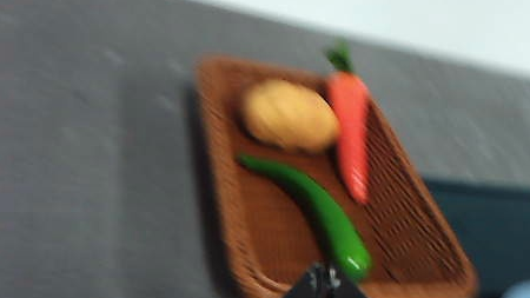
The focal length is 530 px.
What forward distance along the approach axis separates the fingertips from the wicker basket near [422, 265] (metres)? Answer in JSON.
Answer: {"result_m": 0.273}
Would the gripper still be short of the green pepper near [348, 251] after advancing 0.1 m in the direction it points? Answer in JSON.
Answer: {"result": true}
is the green pepper on the gripper's right side
Answer in JSON.
Answer: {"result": true}
On which side, left or right, of the fingers is the potato? Answer in JSON.
Answer: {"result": "left"}
